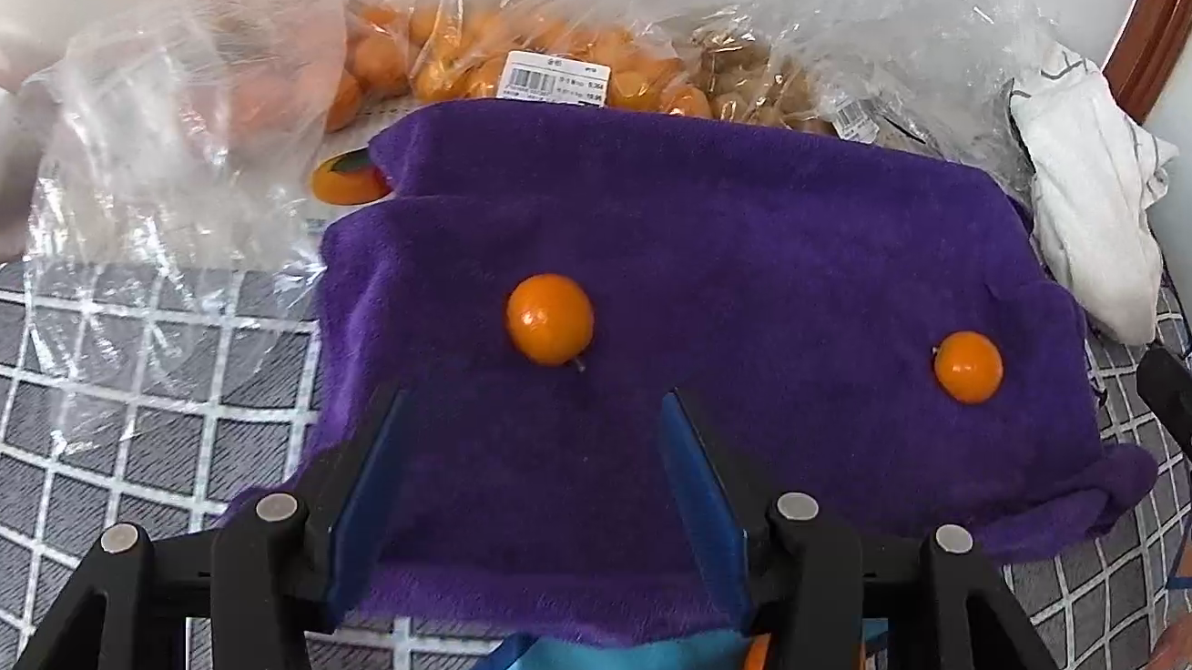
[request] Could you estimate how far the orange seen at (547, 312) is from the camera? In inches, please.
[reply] About 7.7 in.
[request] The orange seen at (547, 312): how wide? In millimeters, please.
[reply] About 31 mm.
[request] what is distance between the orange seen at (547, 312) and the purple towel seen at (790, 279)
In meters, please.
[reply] About 0.124 m.
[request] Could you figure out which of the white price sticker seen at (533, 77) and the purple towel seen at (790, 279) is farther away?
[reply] The white price sticker.
